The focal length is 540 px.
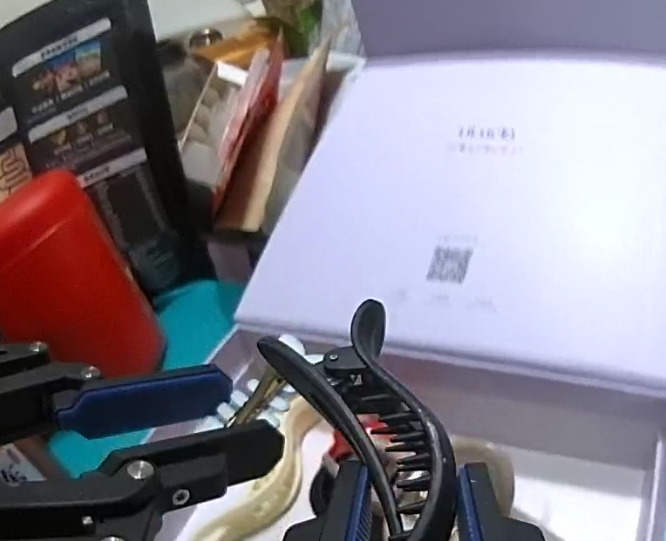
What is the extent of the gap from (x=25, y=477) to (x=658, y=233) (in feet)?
1.088

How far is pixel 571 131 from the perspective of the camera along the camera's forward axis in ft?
0.860

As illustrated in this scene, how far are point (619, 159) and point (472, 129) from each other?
0.086 m

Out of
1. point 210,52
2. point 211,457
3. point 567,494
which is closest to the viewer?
point 211,457

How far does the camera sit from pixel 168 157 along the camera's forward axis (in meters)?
0.377

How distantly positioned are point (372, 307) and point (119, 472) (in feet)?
0.265

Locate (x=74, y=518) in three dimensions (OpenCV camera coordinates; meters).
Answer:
(-0.060, 0.053, 0.102)

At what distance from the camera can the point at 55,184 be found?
303mm

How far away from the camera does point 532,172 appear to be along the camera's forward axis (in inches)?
10.13

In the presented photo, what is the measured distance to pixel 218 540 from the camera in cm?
22.6

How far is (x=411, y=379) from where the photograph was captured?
0.241 meters

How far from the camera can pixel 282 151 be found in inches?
14.30

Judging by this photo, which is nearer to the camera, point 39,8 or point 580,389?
point 580,389

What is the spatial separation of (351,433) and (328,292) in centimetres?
15.3

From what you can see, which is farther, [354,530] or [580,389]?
[580,389]

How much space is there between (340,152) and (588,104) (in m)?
0.150

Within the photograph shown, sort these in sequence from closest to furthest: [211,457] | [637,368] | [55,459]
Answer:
[211,457] < [637,368] < [55,459]

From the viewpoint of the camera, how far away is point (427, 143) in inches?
11.78

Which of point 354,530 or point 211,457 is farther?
point 211,457

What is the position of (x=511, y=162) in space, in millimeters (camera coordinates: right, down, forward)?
(91, -58, 266)

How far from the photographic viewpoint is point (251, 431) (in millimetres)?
146

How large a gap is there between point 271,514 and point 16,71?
13.97 inches

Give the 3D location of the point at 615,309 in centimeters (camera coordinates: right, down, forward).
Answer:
(11.7, 1.4, 20.1)
